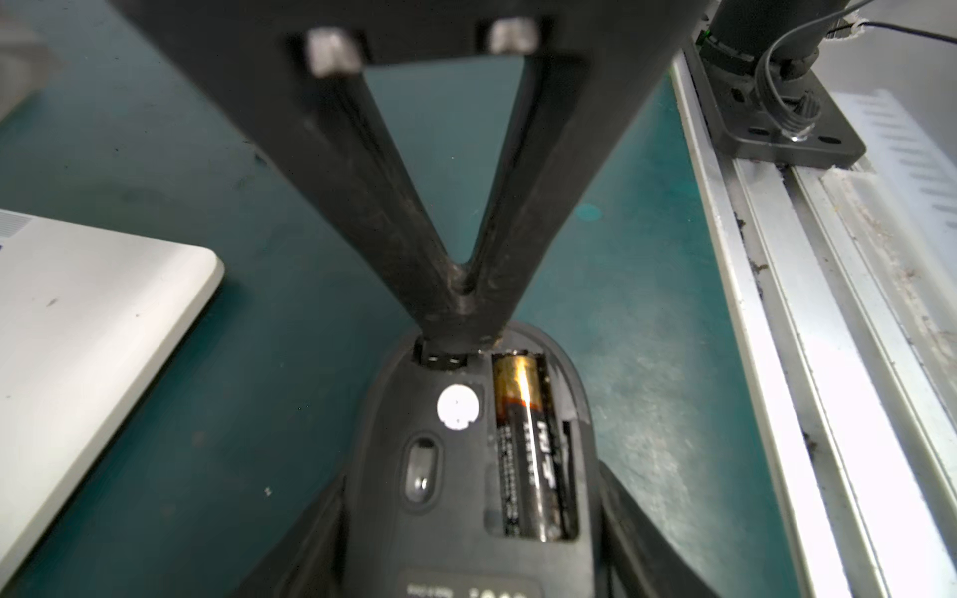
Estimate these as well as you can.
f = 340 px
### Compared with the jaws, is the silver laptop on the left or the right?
Left.

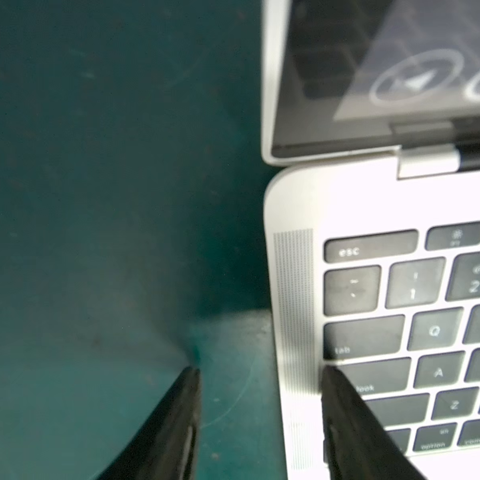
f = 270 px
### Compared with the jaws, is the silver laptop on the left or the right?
Right.

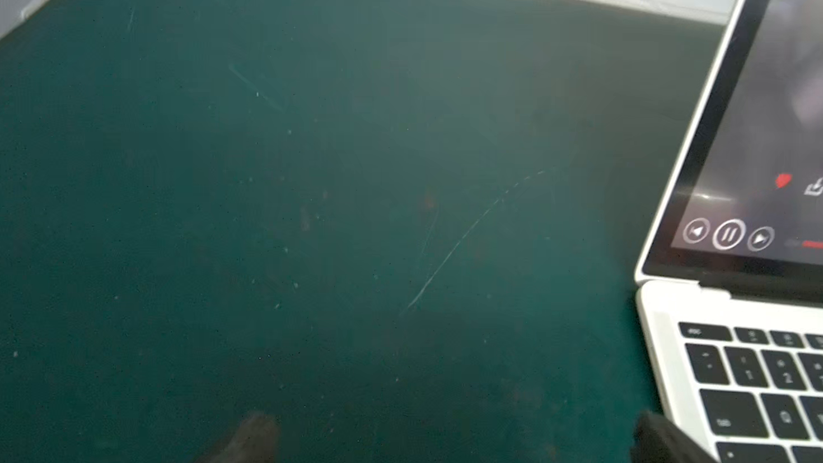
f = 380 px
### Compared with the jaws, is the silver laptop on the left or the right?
Right.

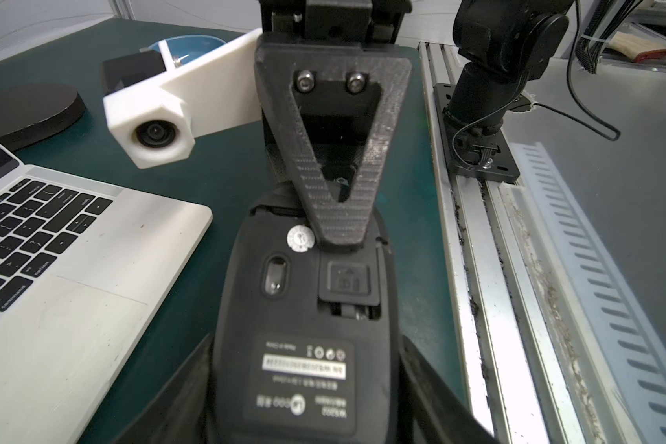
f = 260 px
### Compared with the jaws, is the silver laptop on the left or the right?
Left.

